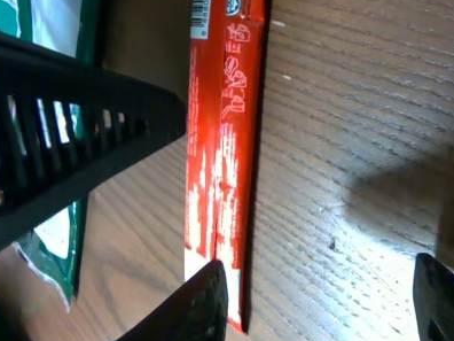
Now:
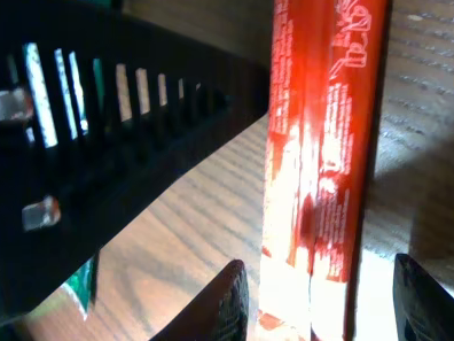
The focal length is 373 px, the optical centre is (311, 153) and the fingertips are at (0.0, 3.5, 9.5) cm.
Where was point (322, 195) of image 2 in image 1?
[220, 202]
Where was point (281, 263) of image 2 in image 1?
[195, 253]
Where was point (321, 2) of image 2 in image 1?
[215, 66]
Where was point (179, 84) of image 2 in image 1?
[107, 115]
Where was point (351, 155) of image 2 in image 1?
[237, 174]
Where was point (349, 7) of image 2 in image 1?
[231, 71]
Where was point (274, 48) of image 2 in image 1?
[189, 95]
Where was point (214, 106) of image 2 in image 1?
[136, 130]
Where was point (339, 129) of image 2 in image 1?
[228, 154]
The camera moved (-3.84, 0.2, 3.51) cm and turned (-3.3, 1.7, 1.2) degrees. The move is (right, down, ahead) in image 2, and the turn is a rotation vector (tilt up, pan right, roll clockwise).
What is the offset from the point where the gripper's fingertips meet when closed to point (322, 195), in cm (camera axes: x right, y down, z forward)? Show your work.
In image 1: (220, 202)
Lens distortion: small
With the camera's turn undone = (220, 202) rotated by (3.3, -1.7, -1.2) degrees = (210, 183)
Shift in x = 210 - 322 = -112 px
Pixels from centre = 210 - 311 = -101 px
Depth = (focal length * move right - pixels from centre * move ahead) / shift = (373 * (-3.84) - (-101) * 3.51) / (-112) = (-1432.32 - (-354.51)) / (-112) = -1077.81 / (-112) = 9.6 cm
Right of the camera = (x - centre x) * depth / focal length = (322 - 311) * 9.6 / 373 = 0.3 cm
Down from the camera = (y - centre y) * depth / focal length = (195 - 153) * 9.6 / 373 = 1.1 cm
From the fingertips = (right, down, depth) - fingertips = (0.3, 1.1, 9.6) - (0.0, 3.5, 9.5) = (0.3, -2.4, 0.1) cm
Between the fingers? no
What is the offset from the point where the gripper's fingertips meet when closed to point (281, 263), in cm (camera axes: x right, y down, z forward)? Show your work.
In image 1: (195, 253)
Lens distortion: small
With the camera's turn undone = (195, 253) rotated by (3.3, -1.7, -1.2) degrees = (186, 234)
Shift in x = 186 - 281 = -95 px
Pixels from centre = 186 - 311 = -125 px
Depth = (focal length * move right - pixels from centre * move ahead) / shift = (373 * (-3.84) - (-125) * 3.51) / (-95) = (-1432.32 - (-438.75)) / (-95) = -993.57 / (-95) = 10.5 cm
Right of the camera = (x - centre x) * depth / focal length = (281 - 311) * 10.5 / 373 = -0.8 cm
Down from the camera = (y - centre y) * depth / focal length = (263 - 153) * 10.5 / 373 = 3.1 cm
From the fingertips = (right, down, depth) - fingertips = (-0.8, 3.1, 10.5) - (0.0, 3.5, 9.5) = (-0.8, -0.4, 1.0) cm
Between the fingers? maybe
